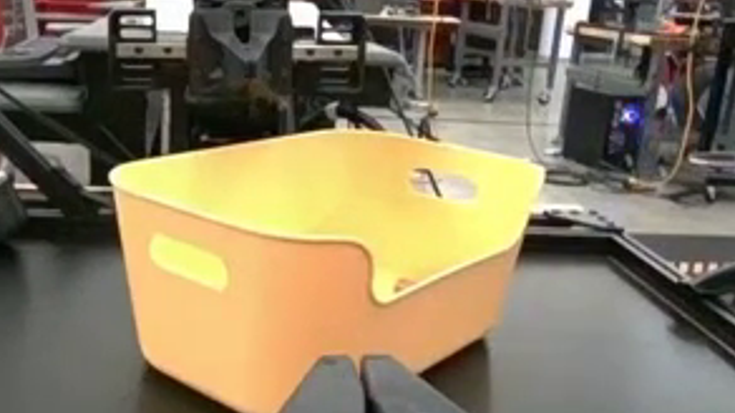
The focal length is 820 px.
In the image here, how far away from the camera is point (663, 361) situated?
23.66 inches

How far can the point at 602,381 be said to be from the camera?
1.833ft

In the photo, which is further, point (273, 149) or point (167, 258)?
point (273, 149)

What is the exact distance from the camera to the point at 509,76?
5.063m

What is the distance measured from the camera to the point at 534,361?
0.577 meters

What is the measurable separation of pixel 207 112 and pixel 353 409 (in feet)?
2.152

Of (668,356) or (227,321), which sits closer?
(227,321)

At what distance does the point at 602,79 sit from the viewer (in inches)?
170.18

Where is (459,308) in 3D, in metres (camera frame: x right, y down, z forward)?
(0.056, 0.066, 0.528)

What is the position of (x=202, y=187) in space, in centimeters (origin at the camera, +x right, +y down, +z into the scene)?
(-11.3, -1.3, 54.3)

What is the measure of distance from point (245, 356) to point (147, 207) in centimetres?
9.9

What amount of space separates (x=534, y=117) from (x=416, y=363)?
4.399 metres

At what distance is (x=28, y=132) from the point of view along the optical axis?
2.912 feet

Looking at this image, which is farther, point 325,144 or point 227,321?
point 325,144

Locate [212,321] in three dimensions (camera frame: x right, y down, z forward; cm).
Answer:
(-8.7, 6.4, 44.3)

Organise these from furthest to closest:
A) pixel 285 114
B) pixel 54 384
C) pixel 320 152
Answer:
pixel 285 114 > pixel 320 152 > pixel 54 384

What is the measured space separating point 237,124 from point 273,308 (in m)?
0.337

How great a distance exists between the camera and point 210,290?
1.430 ft

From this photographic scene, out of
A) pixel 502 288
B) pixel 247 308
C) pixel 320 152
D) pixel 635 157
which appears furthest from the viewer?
pixel 635 157

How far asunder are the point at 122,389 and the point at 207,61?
22.8 centimetres

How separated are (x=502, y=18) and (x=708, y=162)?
1400 mm

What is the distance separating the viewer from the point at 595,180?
13.690ft

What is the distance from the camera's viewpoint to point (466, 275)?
20.15 inches
